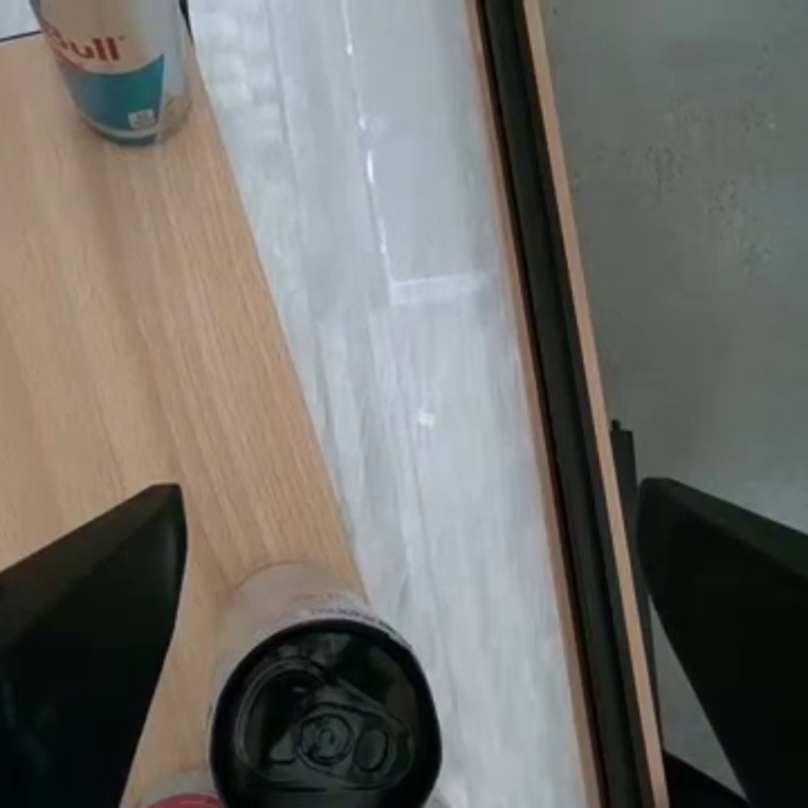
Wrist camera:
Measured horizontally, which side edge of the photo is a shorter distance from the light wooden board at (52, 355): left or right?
left
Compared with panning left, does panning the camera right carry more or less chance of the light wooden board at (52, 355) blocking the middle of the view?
less
